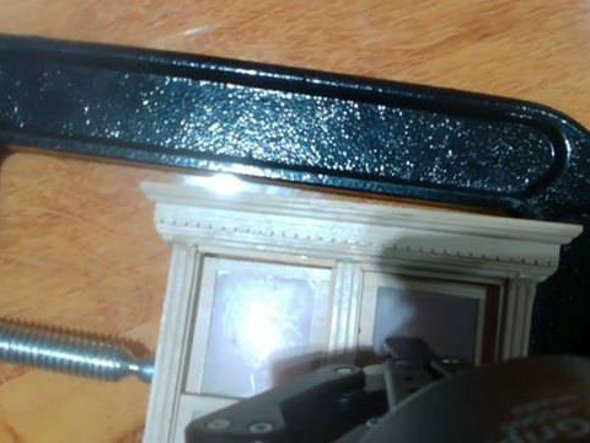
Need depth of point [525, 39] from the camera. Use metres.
Around 0.224 m.

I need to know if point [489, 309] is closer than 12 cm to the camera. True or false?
False.

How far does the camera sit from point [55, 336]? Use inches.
Around 8.8 in.

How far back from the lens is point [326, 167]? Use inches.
Around 8.5 in.

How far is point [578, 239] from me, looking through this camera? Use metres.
Around 0.209 m.

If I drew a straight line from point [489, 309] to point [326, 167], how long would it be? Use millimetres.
Around 82 mm.

